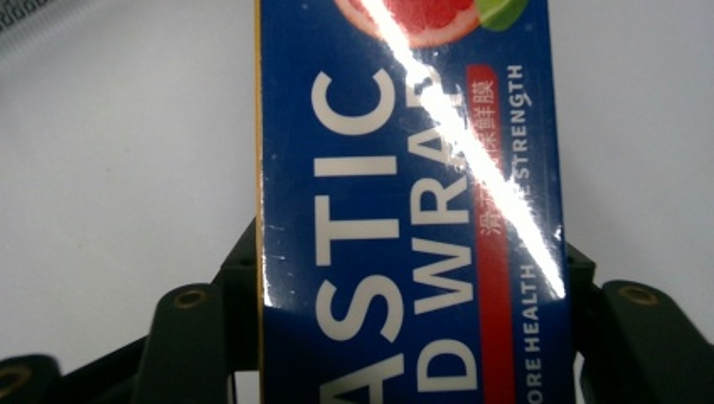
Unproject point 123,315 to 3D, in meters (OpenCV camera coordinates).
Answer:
(-0.114, 0.056, 0.177)

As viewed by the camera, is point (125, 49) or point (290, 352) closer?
point (290, 352)

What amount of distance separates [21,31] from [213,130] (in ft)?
0.397

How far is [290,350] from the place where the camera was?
0.067 m

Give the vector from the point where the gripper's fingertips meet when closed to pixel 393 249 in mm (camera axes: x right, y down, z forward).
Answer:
(-2, 2, -45)

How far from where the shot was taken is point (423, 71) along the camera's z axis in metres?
0.070

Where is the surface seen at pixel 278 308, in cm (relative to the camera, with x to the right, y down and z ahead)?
(-1.4, 2.0, 6.8)

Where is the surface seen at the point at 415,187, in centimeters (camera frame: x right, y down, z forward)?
(1.1, -0.3, 6.9)

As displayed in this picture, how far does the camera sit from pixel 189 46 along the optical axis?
192mm

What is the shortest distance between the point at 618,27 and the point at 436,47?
0.575ft

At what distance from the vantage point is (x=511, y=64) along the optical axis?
0.069 metres

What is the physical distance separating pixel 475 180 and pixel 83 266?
198 mm

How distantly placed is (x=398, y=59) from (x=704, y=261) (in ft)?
0.637

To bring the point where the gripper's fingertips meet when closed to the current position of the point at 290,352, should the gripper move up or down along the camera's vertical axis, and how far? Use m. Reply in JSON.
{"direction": "down", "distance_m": 0.021}

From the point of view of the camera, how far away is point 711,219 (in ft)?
0.568

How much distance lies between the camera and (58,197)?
0.185 m

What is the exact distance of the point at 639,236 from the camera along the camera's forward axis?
0.174 meters

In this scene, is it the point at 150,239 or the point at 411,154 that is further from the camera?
the point at 150,239

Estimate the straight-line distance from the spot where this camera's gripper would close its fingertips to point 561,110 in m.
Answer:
0.127

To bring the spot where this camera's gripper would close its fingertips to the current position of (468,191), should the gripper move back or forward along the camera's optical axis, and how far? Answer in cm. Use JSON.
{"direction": "back", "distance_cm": 4.4}

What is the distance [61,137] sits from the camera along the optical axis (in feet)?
0.619

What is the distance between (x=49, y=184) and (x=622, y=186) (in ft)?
0.940

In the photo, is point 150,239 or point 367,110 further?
point 150,239

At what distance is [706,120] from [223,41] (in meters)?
0.245

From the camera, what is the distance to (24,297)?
7.10 inches
